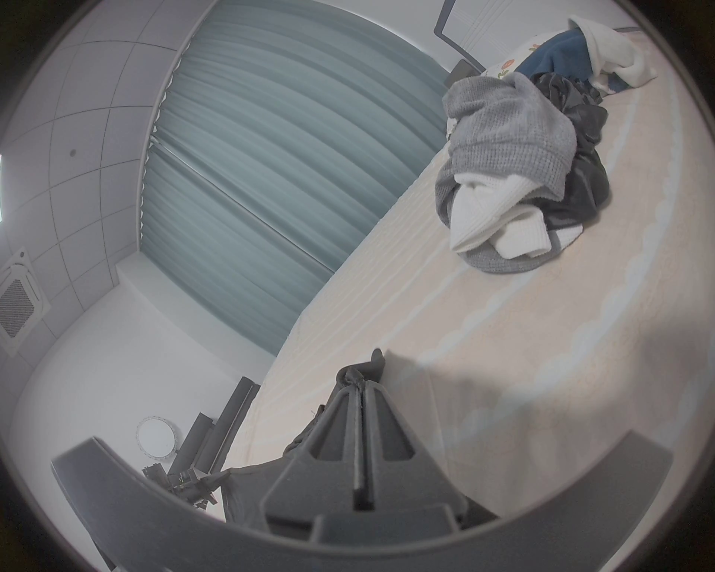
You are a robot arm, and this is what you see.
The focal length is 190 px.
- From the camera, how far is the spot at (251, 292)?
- Approximately 190.3 cm.
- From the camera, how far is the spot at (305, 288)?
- Approximately 175.8 cm.
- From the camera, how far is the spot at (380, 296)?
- Approximately 37.2 cm.
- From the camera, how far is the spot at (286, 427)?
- Approximately 34.9 cm.
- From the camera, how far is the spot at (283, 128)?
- Approximately 106.4 cm.
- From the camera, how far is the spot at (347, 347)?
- Approximately 35.6 cm.
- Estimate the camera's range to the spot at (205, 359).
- Approximately 186.0 cm.
